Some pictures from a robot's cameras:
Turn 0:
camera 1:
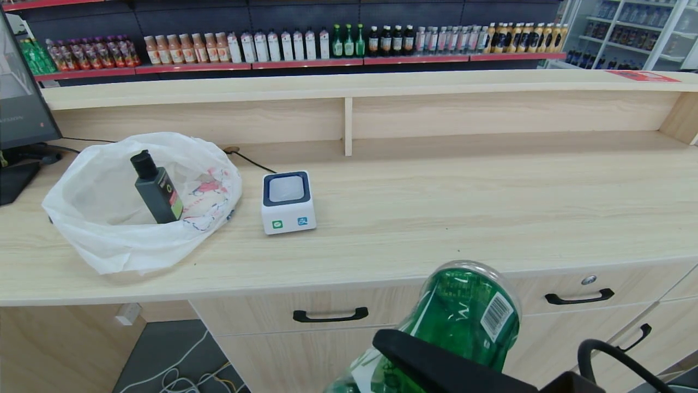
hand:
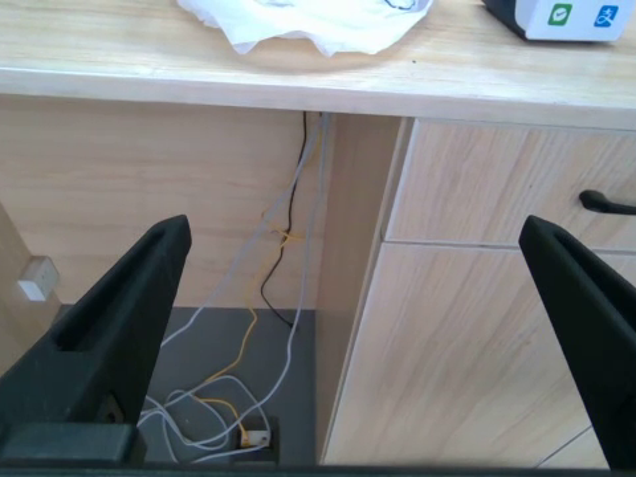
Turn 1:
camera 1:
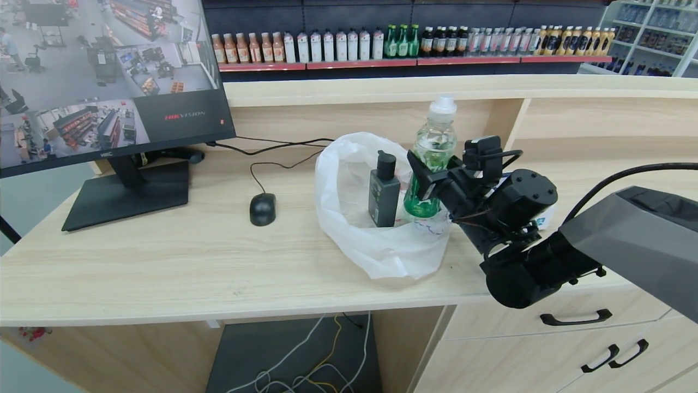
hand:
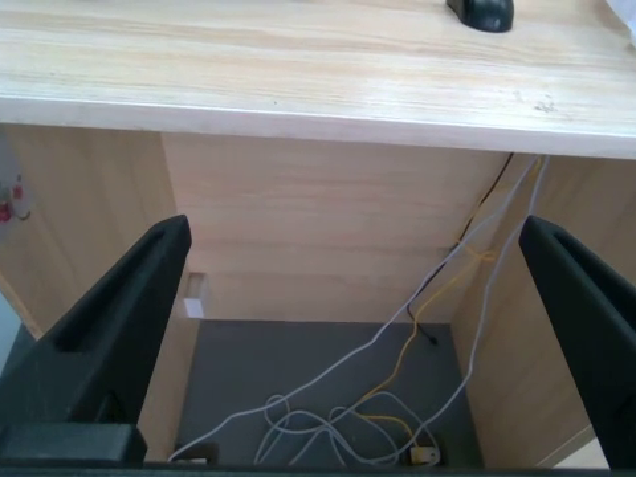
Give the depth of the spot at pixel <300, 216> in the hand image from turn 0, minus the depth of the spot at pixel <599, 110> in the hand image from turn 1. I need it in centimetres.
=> 69.0 cm.
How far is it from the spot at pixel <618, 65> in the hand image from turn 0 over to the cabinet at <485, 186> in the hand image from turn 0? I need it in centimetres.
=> Around 13.8 cm.
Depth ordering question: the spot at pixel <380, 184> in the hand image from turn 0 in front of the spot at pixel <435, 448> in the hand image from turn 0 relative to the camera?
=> Yes.
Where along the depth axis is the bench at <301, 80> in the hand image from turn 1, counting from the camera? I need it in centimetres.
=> Around 34.4 cm.
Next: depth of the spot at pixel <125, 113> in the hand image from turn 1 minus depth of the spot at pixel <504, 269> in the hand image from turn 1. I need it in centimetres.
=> Around -66.7 cm.
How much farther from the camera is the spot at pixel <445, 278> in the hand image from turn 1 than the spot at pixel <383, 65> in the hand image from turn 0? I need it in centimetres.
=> 80.8 cm.
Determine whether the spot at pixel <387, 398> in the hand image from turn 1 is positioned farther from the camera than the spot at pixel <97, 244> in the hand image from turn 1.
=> Yes.
